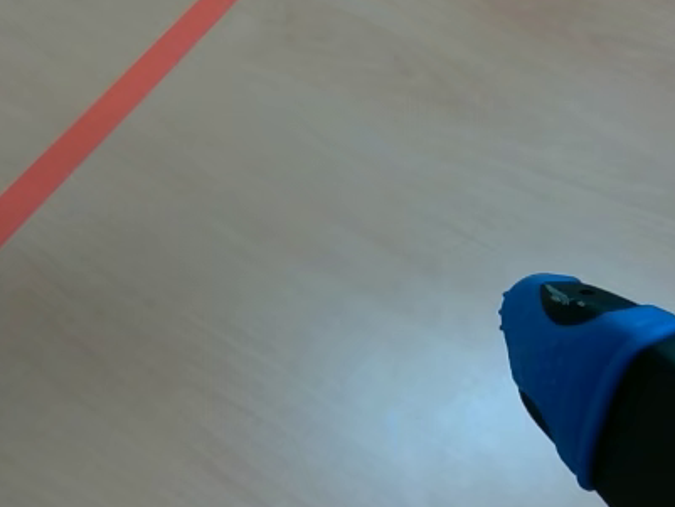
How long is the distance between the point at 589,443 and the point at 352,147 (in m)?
0.29

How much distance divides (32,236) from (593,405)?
0.29 metres

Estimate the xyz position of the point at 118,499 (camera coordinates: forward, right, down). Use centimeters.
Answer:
(26.2, -9.0, 10.1)

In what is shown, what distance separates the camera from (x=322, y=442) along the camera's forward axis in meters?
0.29

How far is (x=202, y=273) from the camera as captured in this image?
1.049 ft

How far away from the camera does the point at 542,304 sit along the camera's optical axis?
0.10m

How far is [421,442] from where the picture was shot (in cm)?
29.7

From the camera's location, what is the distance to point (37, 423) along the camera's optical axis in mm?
271

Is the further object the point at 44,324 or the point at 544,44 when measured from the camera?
the point at 544,44

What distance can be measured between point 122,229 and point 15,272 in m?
0.05

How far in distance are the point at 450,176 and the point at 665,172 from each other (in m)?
0.14

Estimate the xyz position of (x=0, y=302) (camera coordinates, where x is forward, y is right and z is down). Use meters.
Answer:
(0.295, -0.156, 0.023)

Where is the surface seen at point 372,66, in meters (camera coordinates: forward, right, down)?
(0.409, 0.021, -0.114)

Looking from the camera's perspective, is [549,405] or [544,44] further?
[544,44]

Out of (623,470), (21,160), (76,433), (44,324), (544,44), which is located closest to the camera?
(623,470)

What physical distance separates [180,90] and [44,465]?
21.6cm

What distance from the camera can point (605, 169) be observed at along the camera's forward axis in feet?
1.31

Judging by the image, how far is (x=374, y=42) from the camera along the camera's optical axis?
0.42 m

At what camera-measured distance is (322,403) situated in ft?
0.98

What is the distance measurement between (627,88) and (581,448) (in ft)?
1.30

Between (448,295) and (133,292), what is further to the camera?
(448,295)

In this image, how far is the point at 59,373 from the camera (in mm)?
283

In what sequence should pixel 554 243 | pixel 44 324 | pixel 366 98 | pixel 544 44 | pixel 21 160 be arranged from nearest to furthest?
pixel 44 324 → pixel 21 160 → pixel 554 243 → pixel 366 98 → pixel 544 44
